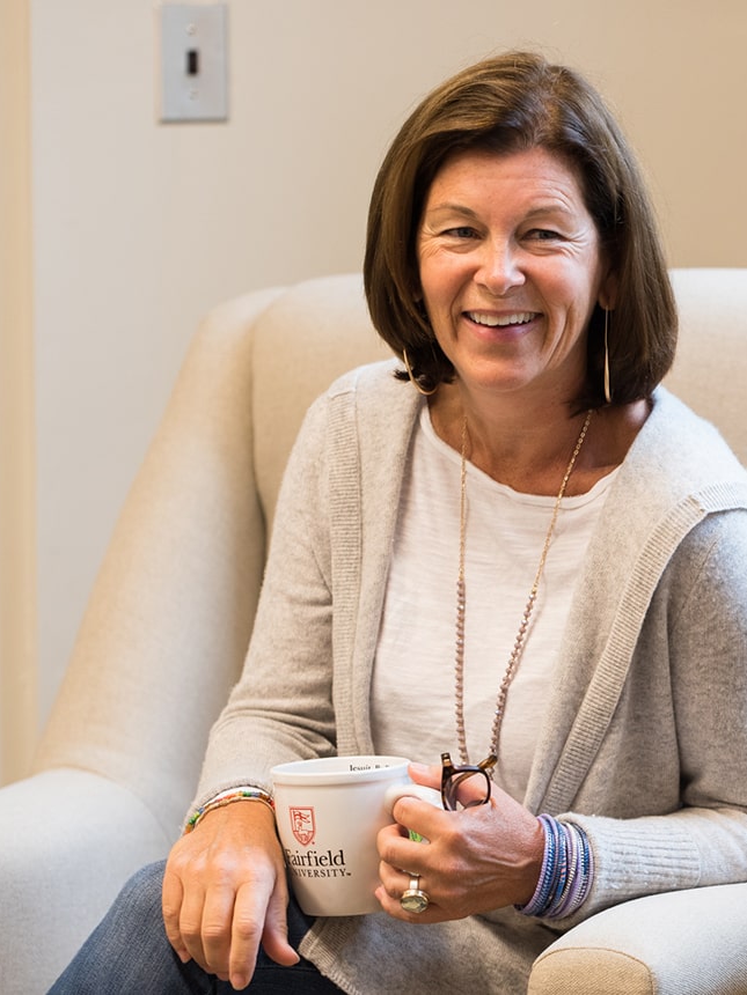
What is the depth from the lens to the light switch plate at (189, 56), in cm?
349.2
